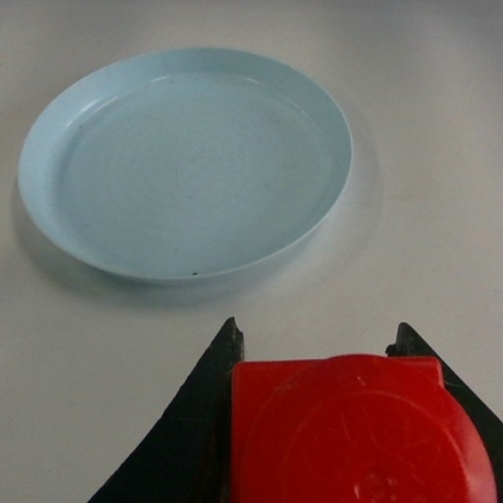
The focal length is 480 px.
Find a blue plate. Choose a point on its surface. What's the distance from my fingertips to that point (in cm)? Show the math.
Where the fingertips would meet: at (314, 334), depth ≈ 10.1 cm
Blue plate: at (186, 163), depth ≈ 28.3 cm
Ahead = object depth - fingertip depth = 28.3 - 10.1 = 18.2 cm
Right of the fingertips ≈ -6.0 cm
Down from the fingertips ≈ -6.0 cm
Distance = sqrt(ahead^2 + right^2 + down^2) = sqrt(18.2^2 + (-6.0)^2 + (-6.0)^2) = 20.1 cm
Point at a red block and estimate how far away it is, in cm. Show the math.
Location: (353, 434)
Edge pixels: (231, 429), (476, 429)
Size in pixels = 476 - 231 = 245 px
True size ≈ 3.2 cm
Depth = focal length * true size / size in pixels = 480 * 3.2 / 245 = 6.3 cm
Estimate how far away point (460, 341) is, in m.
0.222
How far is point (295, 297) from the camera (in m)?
0.234
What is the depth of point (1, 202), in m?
0.267
